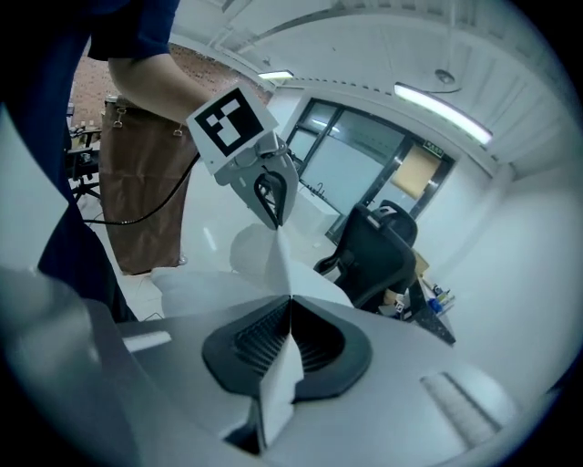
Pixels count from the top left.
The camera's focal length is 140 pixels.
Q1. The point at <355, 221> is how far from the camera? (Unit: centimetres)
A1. 79.4cm

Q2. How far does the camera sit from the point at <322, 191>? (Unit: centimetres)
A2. 289.8cm

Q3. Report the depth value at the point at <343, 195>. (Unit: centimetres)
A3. 263.3cm

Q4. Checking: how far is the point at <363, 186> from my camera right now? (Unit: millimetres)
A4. 2379mm

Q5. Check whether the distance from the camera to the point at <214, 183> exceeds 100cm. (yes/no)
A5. yes

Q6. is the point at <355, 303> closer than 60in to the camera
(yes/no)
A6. yes

